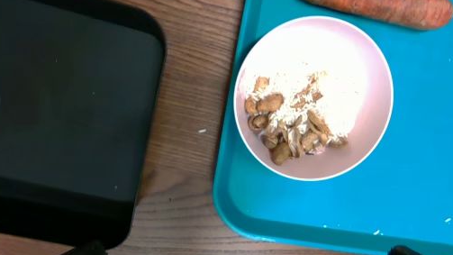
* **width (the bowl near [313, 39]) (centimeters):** 11.9
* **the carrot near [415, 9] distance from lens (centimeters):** 22.8
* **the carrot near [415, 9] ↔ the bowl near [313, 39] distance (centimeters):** 8.7
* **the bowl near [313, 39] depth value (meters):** 0.220
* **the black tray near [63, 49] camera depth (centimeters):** 23.1
